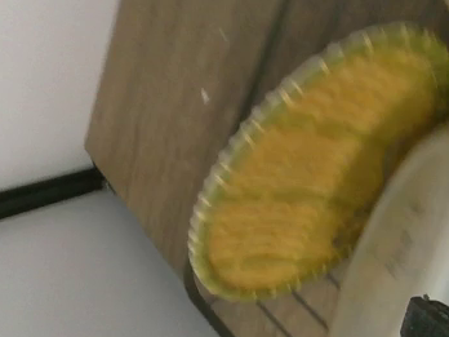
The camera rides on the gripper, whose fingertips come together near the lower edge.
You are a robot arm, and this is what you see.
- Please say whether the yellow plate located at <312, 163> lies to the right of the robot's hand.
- yes
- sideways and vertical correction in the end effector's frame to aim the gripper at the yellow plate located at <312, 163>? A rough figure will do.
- You'd move 8 cm right and 5 cm down.
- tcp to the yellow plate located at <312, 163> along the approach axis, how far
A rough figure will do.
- Something like 18 cm.
